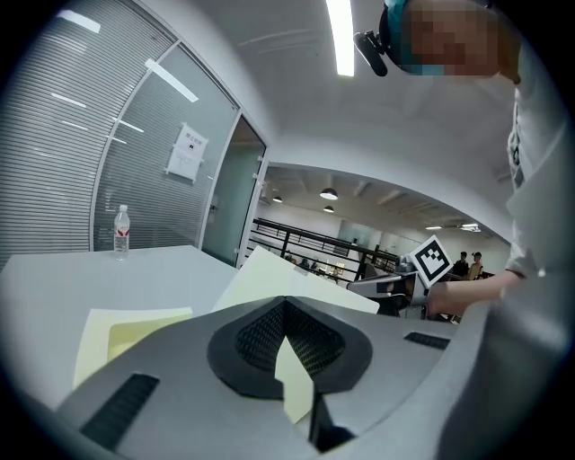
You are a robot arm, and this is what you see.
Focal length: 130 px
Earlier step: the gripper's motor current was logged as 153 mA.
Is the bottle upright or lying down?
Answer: The bottle is standing upright.
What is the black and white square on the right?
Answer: It is a printed fiducial marker, like a small square code.
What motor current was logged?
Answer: 153 mA
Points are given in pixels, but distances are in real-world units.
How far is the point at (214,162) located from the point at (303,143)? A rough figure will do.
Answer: 5 feet
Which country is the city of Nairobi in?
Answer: Nairobi is in Kenya.
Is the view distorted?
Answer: Yes, it has a strong wide-angle curve with dark corners.
